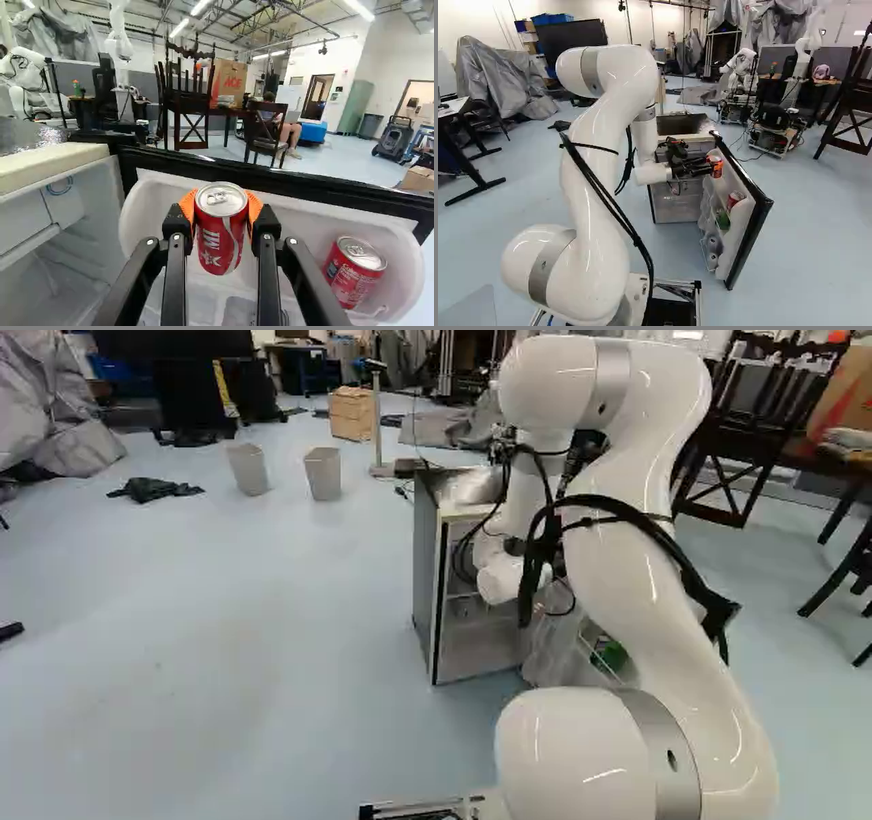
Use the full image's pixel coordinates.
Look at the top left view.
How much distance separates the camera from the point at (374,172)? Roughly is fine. In this image, the depth of the point at (374,172) is roughly 2.8 m.
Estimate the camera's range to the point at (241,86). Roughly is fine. The camera is separated from the point at (241,86) by 2.4 m.
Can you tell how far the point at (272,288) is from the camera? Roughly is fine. The image puts the point at (272,288) at a depth of 0.1 m.
